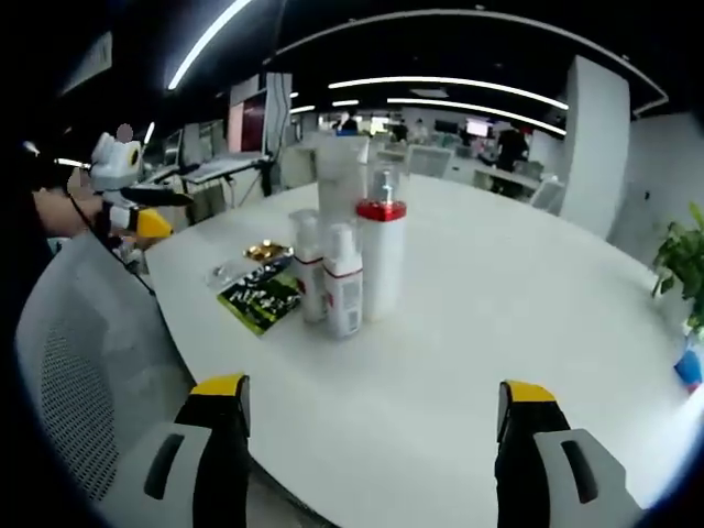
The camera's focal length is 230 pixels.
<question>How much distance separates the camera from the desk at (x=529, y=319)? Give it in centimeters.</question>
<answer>25.6 cm</answer>
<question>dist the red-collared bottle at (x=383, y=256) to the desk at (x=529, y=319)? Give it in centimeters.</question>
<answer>22.9 cm</answer>
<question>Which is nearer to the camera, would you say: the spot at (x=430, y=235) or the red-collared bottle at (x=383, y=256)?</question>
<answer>The red-collared bottle at (x=383, y=256)</answer>
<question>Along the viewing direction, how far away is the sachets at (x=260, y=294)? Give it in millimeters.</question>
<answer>282 mm</answer>
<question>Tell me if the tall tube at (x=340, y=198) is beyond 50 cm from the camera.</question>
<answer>No</answer>
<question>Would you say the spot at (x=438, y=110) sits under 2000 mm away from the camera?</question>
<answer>No</answer>
